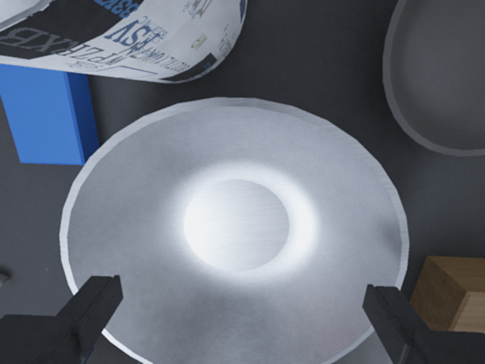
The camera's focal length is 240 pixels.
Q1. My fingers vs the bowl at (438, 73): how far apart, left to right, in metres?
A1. right by 0.095

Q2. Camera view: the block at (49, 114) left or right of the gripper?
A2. left

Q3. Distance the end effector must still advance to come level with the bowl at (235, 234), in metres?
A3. 0.054

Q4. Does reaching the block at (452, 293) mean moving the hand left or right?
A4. right

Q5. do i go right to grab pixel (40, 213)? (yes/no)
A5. No

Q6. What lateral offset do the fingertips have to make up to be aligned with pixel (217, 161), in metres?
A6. left by 0.015

